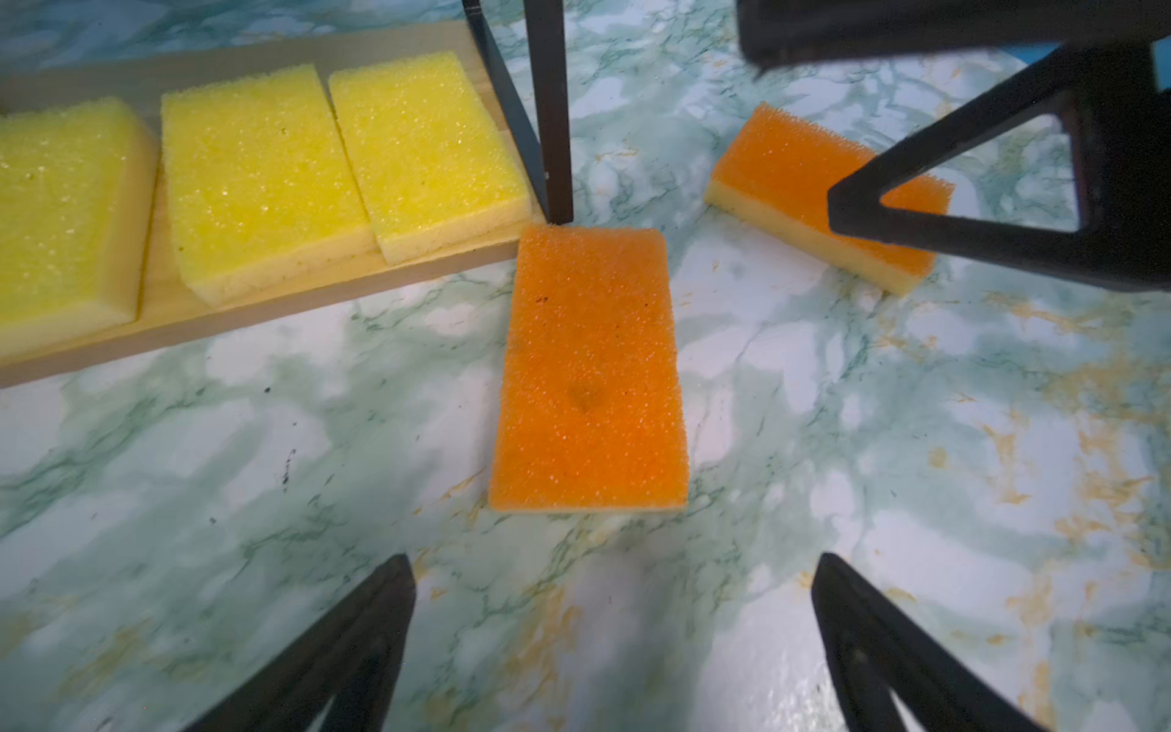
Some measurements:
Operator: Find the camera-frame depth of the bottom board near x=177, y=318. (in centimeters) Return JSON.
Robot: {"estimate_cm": 16.8}
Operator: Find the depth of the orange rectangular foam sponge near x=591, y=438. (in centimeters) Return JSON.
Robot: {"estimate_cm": 14.5}
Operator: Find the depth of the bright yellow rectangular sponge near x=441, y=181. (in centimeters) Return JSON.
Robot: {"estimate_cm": 18.3}
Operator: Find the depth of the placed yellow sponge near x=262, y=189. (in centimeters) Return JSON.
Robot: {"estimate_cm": 17.4}
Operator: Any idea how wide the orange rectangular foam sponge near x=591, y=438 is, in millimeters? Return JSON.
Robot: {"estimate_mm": 66}
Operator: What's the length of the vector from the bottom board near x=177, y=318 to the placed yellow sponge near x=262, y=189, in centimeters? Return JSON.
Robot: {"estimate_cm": 6.0}
